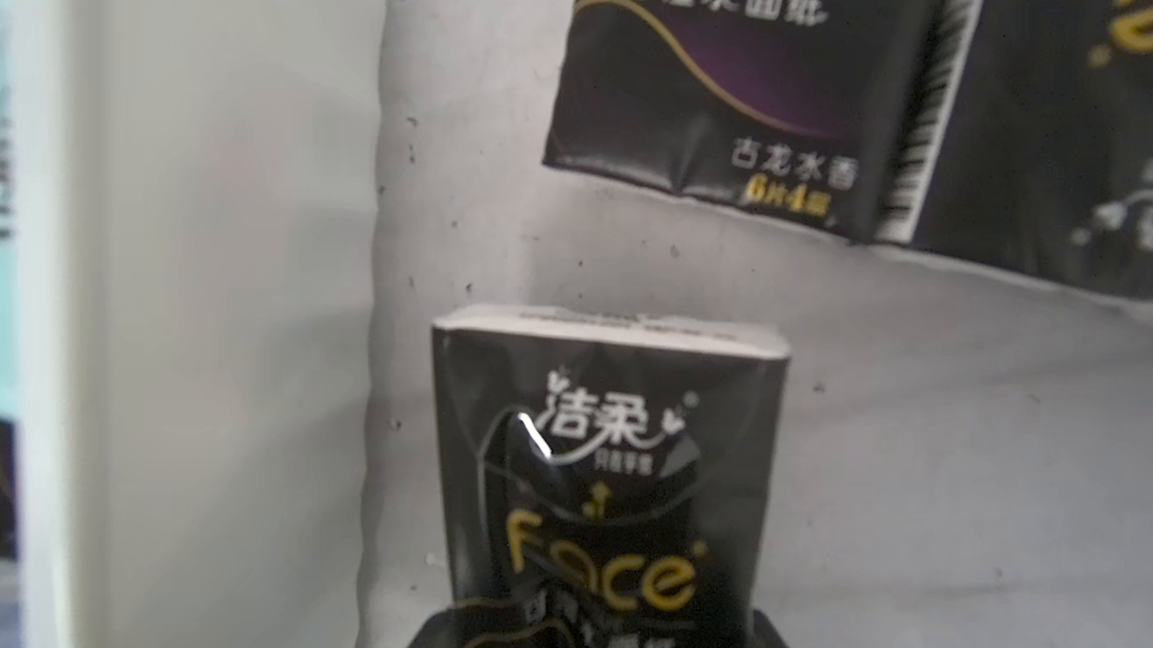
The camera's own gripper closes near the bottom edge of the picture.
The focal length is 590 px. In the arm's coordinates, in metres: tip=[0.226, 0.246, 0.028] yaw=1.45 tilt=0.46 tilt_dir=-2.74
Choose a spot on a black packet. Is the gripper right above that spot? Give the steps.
Black packet: pixel (603, 475)
Spot straight below the gripper: (603, 644)
Error right in the image ≈ 0.004 m
Error up in the image ≈ 0.032 m
Image right, in the arm's axes = (cos(yaw), sin(yaw)) = (cos(1.45), sin(1.45)) = (0.121, 0.993)
Image up, in the arm's axes = (-sin(yaw), cos(yaw)) = (-0.993, 0.121)
Move = error right × image right + error up × image up = 0.004 × (0.121, 0.993) + 0.032 × (-0.993, 0.121) = (-0.031, 0.008) m
Goal = tip + move = (0.226, 0.246) + (-0.031, 0.008) = (0.195, 0.254) m
Distance to move = √((-0.031)² + 0.008²) = 0.032 m
Lined up (within 0.02 m)? 0.032 ≥ 0.02, so no
